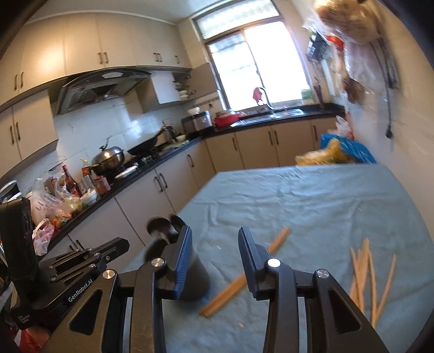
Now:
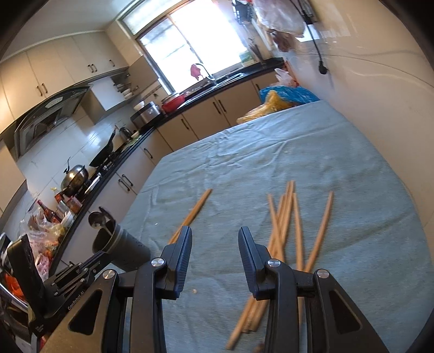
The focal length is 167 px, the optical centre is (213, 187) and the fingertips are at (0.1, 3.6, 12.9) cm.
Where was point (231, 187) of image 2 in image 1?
[311, 231]
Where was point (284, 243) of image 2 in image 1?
[363, 293]
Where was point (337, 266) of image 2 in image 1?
[393, 314]
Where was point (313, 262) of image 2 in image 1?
[381, 310]
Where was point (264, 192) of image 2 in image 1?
[344, 245]
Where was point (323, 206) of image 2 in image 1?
[389, 266]
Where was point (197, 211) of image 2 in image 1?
[276, 249]
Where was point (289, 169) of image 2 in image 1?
[364, 228]
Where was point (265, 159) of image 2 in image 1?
[343, 212]
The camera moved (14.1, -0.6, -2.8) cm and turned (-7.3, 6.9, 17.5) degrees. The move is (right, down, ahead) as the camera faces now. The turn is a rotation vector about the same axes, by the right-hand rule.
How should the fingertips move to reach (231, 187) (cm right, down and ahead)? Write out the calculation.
Same point in image 1: (311, 231)
Lens distortion: too large to triangulate
Depth: about 34.4 cm
Right of the camera = (x - centre x) * depth / focal length = (231 - 213) * 34.4 / 167 = 3.7 cm
Down from the camera = (y - centre y) * depth / focal length = (187 - 187) * 34.4 / 167 = 0.0 cm
Offset = (right, down, depth) - fingertips = (3.7, 0.0, 34.4) - (0.1, 3.6, 12.9) = (3.6, -3.6, 21.5) cm
Would the fingertips close on that exact spot? no
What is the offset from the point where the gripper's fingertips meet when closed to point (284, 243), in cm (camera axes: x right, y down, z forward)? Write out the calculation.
Same point in image 1: (363, 293)
Lens distortion: too large to triangulate
Depth: about 19.9 cm
Right of the camera: about 9.4 cm
Down from the camera: about 7.4 cm
Offset = (right, down, depth) - fingertips = (9.4, 7.4, 19.9) - (0.1, 3.6, 12.9) = (9.3, 3.8, 7.0) cm
Would the fingertips close on that exact spot? no
